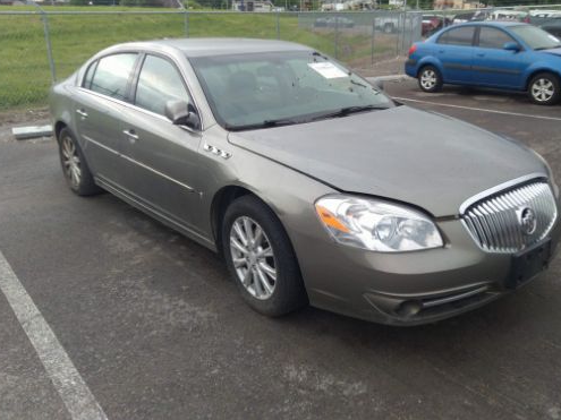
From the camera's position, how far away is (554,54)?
9.04 m

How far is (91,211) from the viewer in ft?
16.3

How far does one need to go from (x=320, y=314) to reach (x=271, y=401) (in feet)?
2.52

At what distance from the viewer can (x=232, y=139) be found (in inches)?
127

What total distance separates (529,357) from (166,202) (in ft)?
8.28

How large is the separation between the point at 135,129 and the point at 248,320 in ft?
5.80

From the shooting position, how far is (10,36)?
15.3 metres

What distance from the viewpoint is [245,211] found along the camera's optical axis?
304cm

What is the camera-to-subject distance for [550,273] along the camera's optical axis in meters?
3.50

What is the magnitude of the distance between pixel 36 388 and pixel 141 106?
2157 mm

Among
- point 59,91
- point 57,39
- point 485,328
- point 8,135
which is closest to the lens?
point 485,328

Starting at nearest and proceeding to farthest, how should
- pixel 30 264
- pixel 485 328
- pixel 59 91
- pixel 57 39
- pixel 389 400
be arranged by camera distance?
1. pixel 389 400
2. pixel 485 328
3. pixel 30 264
4. pixel 59 91
5. pixel 57 39

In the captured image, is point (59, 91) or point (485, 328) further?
point (59, 91)

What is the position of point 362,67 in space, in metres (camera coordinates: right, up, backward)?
(2.48, 4.34, -15.80)

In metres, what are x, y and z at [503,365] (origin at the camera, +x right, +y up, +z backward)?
(1.12, -0.78, -2.66)

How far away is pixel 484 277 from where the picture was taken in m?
2.54

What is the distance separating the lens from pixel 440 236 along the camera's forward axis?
2508 millimetres

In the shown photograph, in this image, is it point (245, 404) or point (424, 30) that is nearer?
point (245, 404)

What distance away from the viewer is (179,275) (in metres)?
3.71

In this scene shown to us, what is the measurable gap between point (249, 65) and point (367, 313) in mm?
2131

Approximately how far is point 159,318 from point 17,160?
460 centimetres

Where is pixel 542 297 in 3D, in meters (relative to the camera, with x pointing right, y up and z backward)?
(1.61, -0.54, -3.23)

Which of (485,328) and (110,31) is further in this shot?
(110,31)
